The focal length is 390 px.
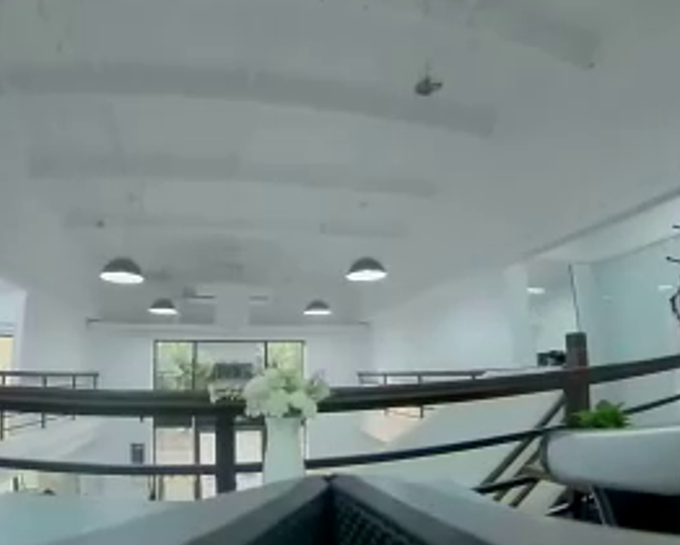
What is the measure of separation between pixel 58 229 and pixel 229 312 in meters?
3.202

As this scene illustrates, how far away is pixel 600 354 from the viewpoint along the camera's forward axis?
4.904 meters

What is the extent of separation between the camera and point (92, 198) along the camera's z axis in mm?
4938

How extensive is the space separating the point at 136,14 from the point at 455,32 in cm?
263.2

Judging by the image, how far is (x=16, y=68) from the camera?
2.798 metres

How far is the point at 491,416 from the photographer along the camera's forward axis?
317.2cm

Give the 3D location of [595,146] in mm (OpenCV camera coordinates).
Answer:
(2793, -1389, 3811)

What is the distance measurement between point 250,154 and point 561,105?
3585 millimetres

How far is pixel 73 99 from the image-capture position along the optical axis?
11.072 ft

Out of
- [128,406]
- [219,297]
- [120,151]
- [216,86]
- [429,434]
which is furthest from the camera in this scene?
[219,297]

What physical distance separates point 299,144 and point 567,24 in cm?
301.3

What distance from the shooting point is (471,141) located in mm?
4471

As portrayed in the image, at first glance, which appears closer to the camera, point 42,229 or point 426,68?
point 426,68

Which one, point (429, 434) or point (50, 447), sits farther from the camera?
point (50, 447)

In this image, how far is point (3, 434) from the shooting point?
3.930 meters

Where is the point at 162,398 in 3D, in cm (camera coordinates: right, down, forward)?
(-52.4, 37.2, 106.0)

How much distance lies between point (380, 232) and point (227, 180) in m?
2.782

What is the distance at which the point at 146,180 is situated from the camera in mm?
4717

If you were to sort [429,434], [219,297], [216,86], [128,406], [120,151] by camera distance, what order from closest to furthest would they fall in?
[128,406] → [429,434] → [216,86] → [120,151] → [219,297]

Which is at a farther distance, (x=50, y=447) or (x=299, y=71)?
(x=50, y=447)

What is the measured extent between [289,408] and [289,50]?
335.4 centimetres

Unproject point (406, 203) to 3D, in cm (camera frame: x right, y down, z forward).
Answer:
(98.0, -102.0, 573.5)

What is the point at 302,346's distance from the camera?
744.0cm
